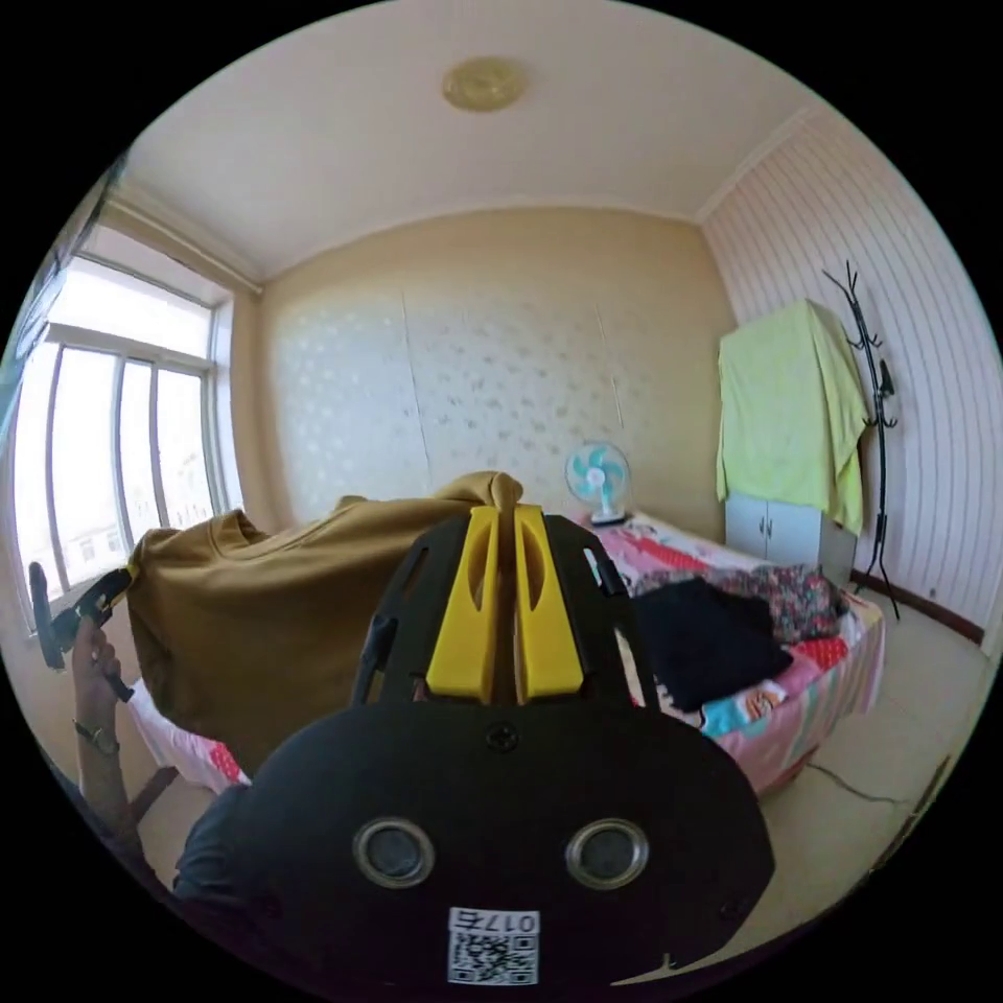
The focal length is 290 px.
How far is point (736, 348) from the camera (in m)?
1.279
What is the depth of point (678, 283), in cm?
136.3
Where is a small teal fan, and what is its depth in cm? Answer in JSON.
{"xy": [597, 471], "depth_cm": 139.8}
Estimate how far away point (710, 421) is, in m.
1.540
